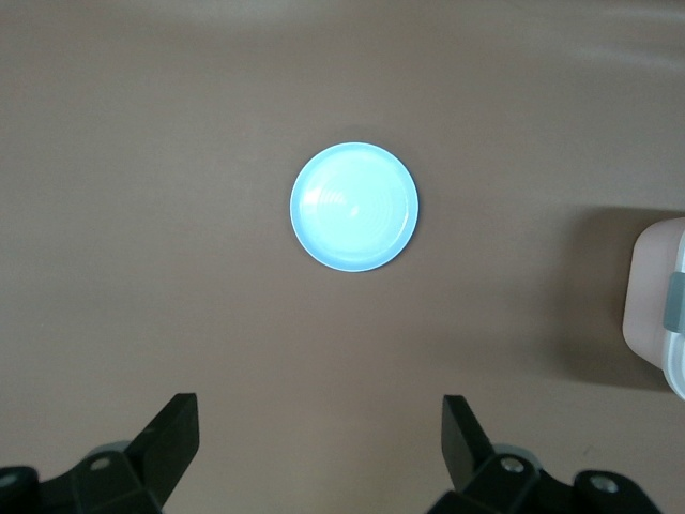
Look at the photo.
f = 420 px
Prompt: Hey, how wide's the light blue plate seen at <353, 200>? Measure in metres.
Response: Approximately 0.187 metres.

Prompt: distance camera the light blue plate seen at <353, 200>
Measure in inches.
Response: Approximately 24.1 inches.

